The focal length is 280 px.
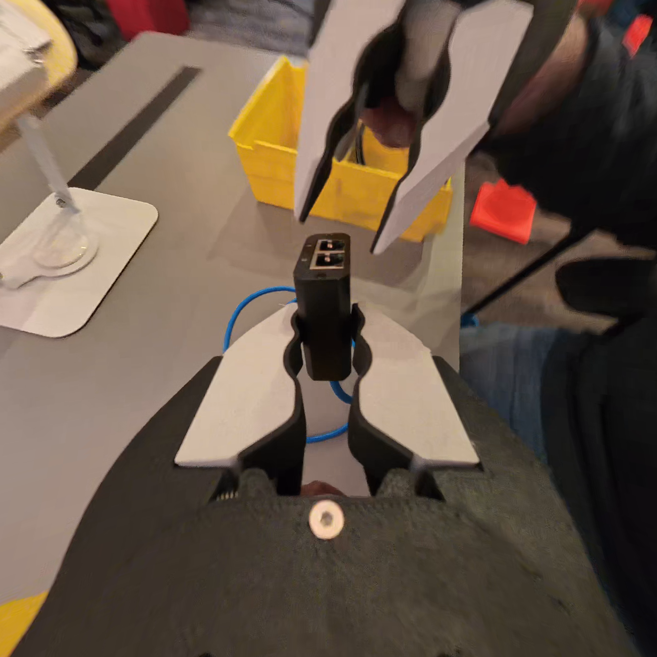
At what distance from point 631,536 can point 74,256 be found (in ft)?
2.16

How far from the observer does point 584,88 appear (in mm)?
183

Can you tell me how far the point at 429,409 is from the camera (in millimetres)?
74

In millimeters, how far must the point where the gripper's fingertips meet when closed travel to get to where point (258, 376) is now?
67

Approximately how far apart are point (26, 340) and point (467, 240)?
60.97 inches

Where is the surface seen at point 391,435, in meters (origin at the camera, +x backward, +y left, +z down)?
(-0.067, -0.015, 0.026)

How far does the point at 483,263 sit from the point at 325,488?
1356mm

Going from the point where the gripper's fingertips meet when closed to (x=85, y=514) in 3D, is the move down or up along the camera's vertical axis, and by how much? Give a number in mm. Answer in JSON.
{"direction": "down", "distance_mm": 46}

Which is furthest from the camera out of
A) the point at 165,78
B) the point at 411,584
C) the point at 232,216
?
the point at 165,78

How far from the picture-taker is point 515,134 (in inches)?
8.09

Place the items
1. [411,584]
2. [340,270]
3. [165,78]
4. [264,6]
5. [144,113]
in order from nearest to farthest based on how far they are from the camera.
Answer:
1. [411,584]
2. [340,270]
3. [144,113]
4. [165,78]
5. [264,6]

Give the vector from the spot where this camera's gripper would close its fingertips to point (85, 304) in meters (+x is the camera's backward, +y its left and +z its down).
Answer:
(-0.196, 0.299, -0.020)

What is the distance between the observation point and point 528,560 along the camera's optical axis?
47 millimetres

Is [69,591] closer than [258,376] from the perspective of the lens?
Yes

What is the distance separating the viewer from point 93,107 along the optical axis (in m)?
0.51

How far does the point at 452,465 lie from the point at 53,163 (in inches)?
19.94

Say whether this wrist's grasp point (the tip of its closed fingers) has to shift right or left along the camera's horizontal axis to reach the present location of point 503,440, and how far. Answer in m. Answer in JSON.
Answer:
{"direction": "right", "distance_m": 0.042}

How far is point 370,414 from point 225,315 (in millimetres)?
312

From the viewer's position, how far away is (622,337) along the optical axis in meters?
0.30

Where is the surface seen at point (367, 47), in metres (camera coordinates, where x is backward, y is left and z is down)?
(-0.108, -0.015, -0.110)

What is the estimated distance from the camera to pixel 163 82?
0.56 meters

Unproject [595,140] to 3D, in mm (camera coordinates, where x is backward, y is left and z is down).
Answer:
(-207, -201, -141)

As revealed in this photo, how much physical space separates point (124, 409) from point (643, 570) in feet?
1.60

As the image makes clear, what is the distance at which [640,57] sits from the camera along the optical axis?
194mm

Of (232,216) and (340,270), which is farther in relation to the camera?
(232,216)

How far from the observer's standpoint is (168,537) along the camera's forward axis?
0.154 ft
